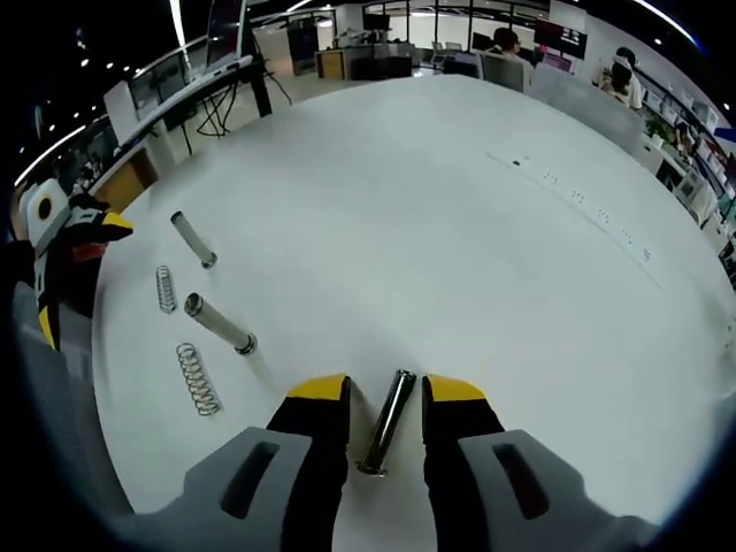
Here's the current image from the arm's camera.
> From where this photo was taken, how far away is pixel (174, 255) (mm)?
190 mm
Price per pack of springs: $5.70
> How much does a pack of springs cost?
A pack of springs costs $5.70.
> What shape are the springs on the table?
Coiled, like a helix
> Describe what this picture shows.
A gripper with yellow-tipped fingers is positioned around a metal pin on a white table, with other pins and springs to the left and an office in the background.
> Now determine: the short steel pin located at (385, 419) or pixel (480, 301), which is farther from the camera?
pixel (480, 301)
> Say the depth of pixel (537, 107). Report lengths in mm.
479 mm
